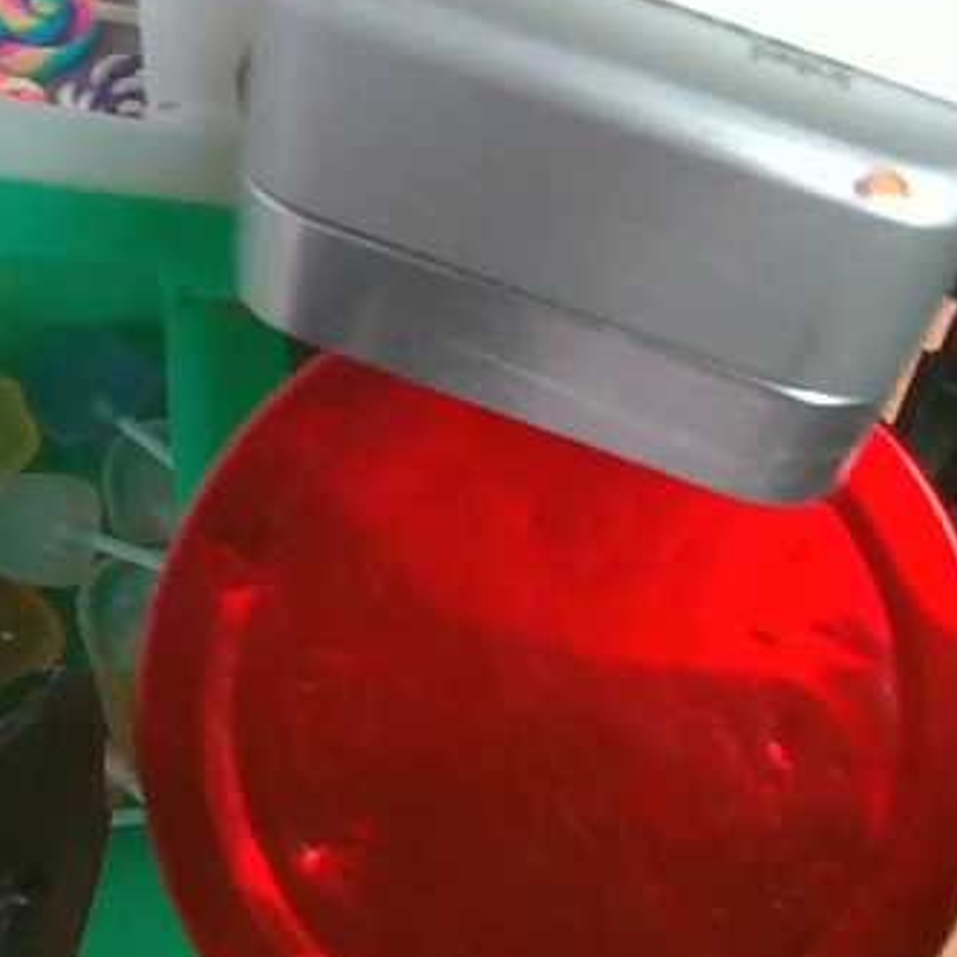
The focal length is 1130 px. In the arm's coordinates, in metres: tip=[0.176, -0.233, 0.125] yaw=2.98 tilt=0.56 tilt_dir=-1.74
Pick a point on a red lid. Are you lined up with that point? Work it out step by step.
Red lid: pixel (531, 727)
Spot straight below the gripper: (570, 743)
Gap right in the picture ≈ -0.003 m
Gap up in the picture ≈ 0.004 m
Picture right, in the arm's axes = (cos(yaw), sin(yaw)) = (cos(2.98), sin(2.98)) = (-0.987, 0.161)
Picture up, in the arm's axes = (-sin(yaw), cos(yaw)) = (-0.161, -0.987)
Move = gap right × picture right + gap up × picture up = -0.003 × (-0.987, 0.161) + 0.004 × (-0.161, -0.987) = (0.002, -0.004) m
New position = tip + move = (0.176, -0.233) + (0.002, -0.004) = (0.178, -0.237) m
Distance to move = √(0.002² + (-0.004)²) = 0.004 m
Lined up (within 0.02 m)? 0.004 < 0.02, so yes
